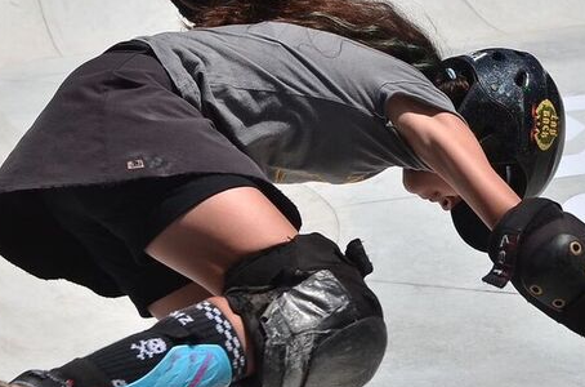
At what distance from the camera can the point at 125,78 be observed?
2.52 m

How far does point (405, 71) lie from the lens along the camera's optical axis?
251 centimetres

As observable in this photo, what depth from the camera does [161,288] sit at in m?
2.69

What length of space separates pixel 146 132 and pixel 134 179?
0.11m

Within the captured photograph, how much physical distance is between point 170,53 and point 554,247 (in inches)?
36.6

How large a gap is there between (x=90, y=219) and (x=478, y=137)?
2.85 feet

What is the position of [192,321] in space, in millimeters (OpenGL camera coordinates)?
(-186, -239, -2222)

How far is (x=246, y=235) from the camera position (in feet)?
7.61

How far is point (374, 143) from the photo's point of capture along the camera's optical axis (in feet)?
8.25

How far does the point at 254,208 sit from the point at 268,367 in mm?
312

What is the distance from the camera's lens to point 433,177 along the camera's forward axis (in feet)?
9.20

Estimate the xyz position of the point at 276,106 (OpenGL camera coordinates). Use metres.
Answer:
(-0.03, 0.18, -2.53)

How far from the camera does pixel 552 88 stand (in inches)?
107

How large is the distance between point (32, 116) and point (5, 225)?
20.0 ft

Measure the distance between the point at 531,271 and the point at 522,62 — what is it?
0.65 m

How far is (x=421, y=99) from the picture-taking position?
7.84ft

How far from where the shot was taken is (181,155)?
2.33m

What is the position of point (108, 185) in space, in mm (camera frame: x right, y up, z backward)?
(-362, 16, -2360)

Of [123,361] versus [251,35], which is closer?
[123,361]
